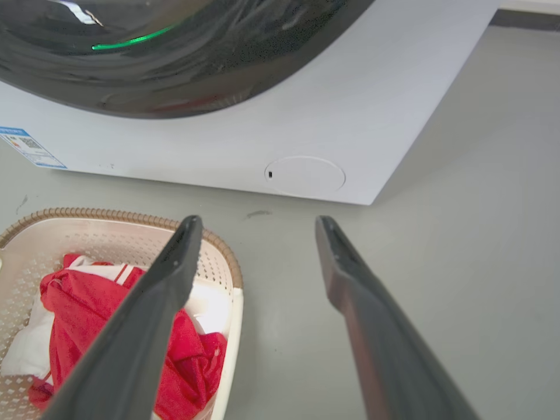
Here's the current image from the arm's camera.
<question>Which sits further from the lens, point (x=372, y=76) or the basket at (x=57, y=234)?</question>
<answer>The basket at (x=57, y=234)</answer>
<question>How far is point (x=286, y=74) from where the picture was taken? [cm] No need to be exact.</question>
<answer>23 cm</answer>
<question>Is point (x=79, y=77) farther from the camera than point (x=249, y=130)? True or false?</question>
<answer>False</answer>
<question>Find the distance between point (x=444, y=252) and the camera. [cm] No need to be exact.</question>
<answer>46 cm</answer>
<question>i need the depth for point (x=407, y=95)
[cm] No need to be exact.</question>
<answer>28 cm</answer>
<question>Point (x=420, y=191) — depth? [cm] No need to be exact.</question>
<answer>51 cm</answer>
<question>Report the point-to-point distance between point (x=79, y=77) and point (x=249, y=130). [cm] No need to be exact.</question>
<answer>18 cm</answer>
